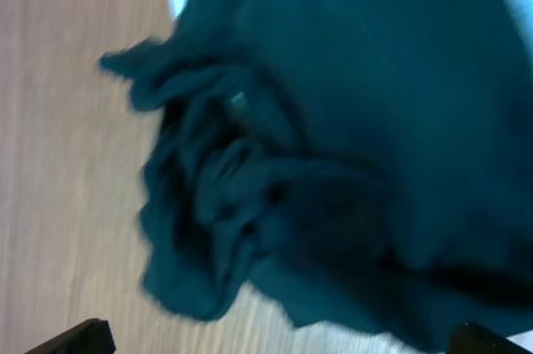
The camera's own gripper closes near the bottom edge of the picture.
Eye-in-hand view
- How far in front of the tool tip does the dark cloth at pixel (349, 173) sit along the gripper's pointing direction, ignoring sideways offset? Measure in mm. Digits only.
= 73
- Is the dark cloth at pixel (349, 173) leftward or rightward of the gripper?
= right
